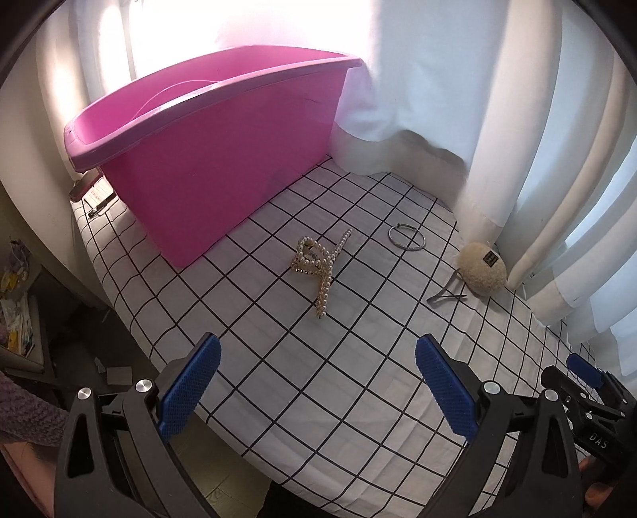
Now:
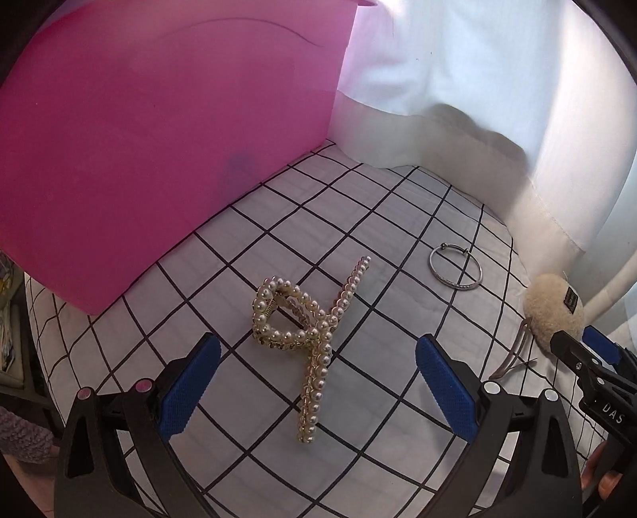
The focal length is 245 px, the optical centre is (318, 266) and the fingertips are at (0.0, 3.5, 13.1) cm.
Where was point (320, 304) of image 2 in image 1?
[328, 251]
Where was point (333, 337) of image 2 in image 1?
[332, 270]
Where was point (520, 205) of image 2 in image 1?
[460, 197]
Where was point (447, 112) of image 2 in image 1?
[409, 135]
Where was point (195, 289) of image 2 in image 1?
[254, 248]
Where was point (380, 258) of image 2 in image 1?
[358, 231]
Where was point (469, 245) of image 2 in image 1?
[419, 225]
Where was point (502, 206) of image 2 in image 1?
[450, 199]
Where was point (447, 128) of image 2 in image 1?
[409, 146]
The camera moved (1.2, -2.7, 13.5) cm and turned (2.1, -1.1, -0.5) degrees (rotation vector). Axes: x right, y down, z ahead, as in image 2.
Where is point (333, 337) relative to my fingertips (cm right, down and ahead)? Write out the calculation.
In image 1: (332, 270)
Lens distortion: small
Without the rotation = (332, 270) rotated by (-2.1, 1.1, 0.5) degrees = (337, 279)
Disparity in y = 279 − 337 = -58 px
Pixels from centre = 279 − 266 = 13 px
Depth = (focal length × move down − pixels from centre × move ahead) / disparity = (245 × (-2.7) − 13 × 13.5) / (-58) = (-661.5 − 175.5) / (-58) = -837 / (-58) = 14.4 cm
Right of the camera = (x − centre x) × depth / focal length = (333 − 318) × 14.4 / 245 = 0.9 cm
Down from the camera = (y − centre y) × depth / focal length = (337 − 266) × 14.4 / 245 = 4.2 cm
Offset = (right, down, depth) − fingertips = (0.9, 4.2, 14.4) − (0.0, 3.5, 13.1) = (0.9, 0.7, 1.3) cm
Between the fingers? maybe
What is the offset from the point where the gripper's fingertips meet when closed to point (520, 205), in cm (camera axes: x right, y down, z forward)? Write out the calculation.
In image 1: (460, 197)
Lens distortion: too large to triangulate
Depth by eye ≈ 19.0 cm
Right of the camera ≈ 21.6 cm
Down from the camera ≈ -6.5 cm
Offset = (right, down, depth) − fingertips = (21.6, -6.5, 19.0) − (0.0, 3.5, 13.1) = (21.6, -10.0, 5.9) cm
Between the fingers? no
